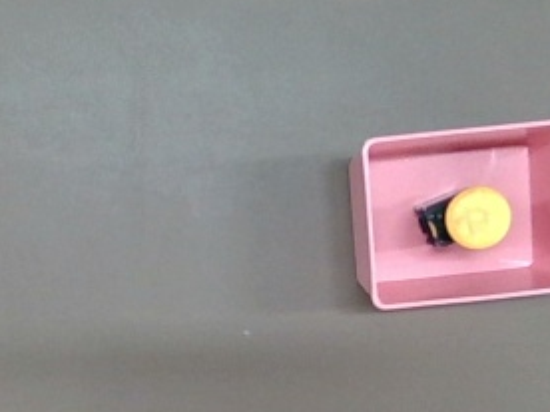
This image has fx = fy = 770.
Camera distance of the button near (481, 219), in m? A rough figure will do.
Its depth is about 0.50 m.

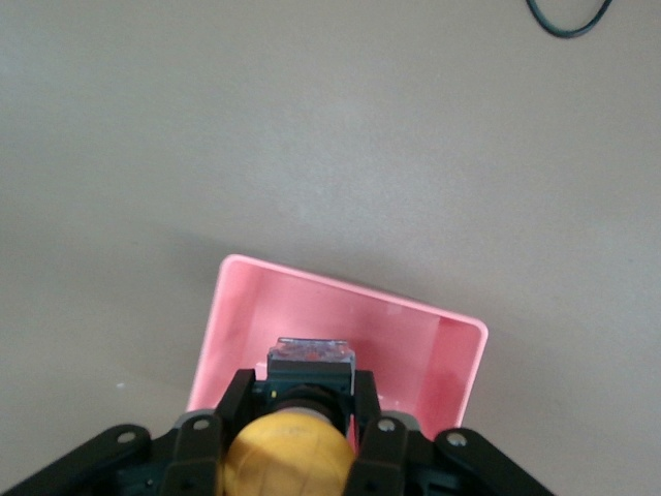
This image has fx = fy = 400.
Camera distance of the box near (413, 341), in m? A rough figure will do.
Its depth is about 0.28 m.

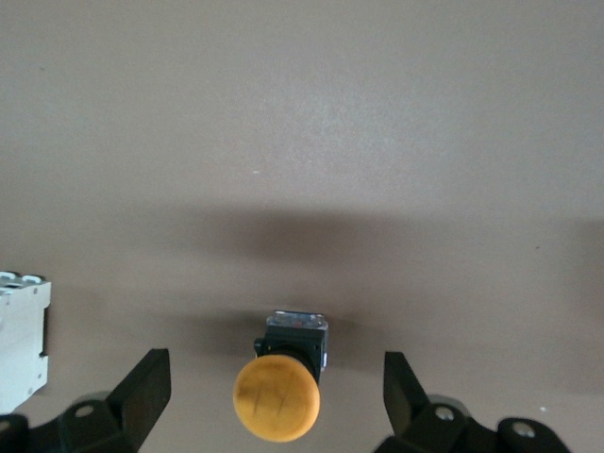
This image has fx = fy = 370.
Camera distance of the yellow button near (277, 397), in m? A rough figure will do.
Its depth is about 0.16 m.

